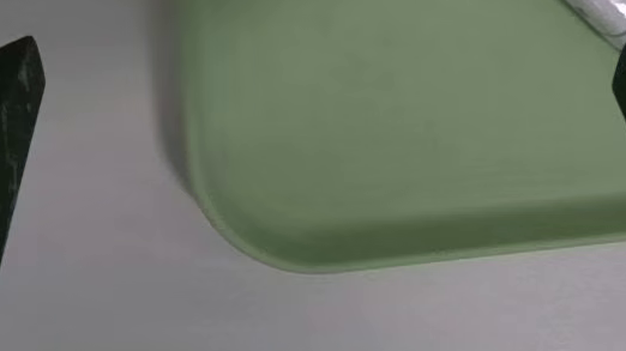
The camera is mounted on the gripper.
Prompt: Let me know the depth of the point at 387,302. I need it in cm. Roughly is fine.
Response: 22

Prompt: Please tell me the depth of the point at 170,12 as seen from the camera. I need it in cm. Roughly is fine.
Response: 18

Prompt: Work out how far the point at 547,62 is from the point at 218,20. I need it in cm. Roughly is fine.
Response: 9

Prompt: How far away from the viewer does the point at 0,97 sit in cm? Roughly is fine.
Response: 10

